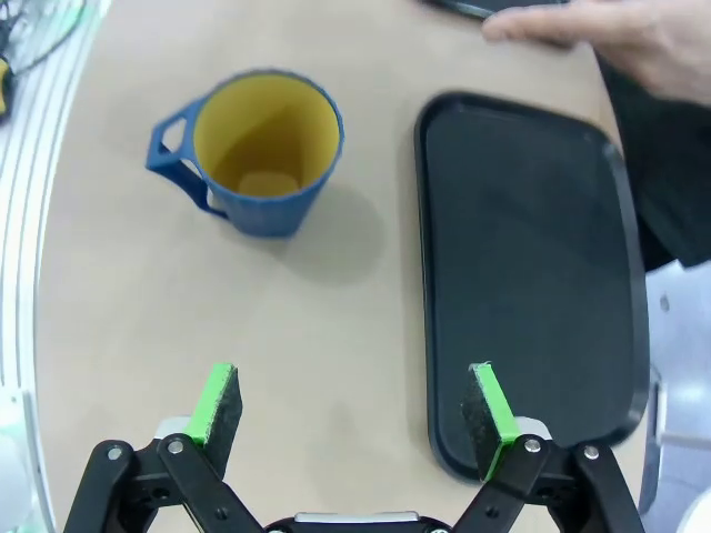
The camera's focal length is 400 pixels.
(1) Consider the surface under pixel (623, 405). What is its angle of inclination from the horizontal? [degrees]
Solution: approx. 3 deg
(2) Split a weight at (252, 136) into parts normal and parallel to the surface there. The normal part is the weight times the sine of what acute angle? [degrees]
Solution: approx. 4 deg
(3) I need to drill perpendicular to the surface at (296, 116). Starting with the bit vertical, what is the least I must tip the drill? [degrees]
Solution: approx. 88 deg
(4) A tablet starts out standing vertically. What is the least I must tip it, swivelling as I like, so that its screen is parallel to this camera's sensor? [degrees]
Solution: approx. 75 deg
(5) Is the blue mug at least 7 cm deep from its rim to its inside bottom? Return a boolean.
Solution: true
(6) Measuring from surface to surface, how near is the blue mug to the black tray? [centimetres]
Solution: approx. 9 cm
